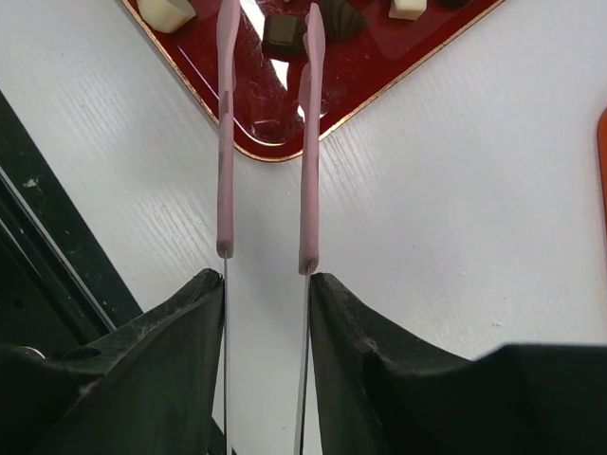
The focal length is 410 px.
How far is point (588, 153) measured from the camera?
0.26 meters

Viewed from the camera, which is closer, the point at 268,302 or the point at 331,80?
the point at 331,80

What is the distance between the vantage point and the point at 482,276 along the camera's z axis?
0.881 ft

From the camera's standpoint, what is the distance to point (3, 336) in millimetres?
234

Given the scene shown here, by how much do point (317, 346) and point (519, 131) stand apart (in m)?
0.20

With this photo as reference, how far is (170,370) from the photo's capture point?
0.07 meters

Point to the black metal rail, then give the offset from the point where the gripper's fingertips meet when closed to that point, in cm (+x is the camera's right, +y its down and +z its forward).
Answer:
[16, 224], offset (-15.8, -2.0, 8.2)

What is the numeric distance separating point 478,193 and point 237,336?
0.17 metres

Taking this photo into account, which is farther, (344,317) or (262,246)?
(262,246)

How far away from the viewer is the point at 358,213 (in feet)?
0.82

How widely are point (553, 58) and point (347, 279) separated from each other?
0.578 feet

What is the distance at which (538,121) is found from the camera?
25.3 cm

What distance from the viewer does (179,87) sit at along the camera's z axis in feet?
0.74

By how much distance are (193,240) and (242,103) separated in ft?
0.28

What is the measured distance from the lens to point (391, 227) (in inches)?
10.07

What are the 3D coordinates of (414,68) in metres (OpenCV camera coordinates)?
(0.061, -0.087, 0.229)

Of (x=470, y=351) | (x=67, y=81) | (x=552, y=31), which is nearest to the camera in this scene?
(x=67, y=81)

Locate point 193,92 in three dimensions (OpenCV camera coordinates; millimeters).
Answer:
(-58, -71, 210)
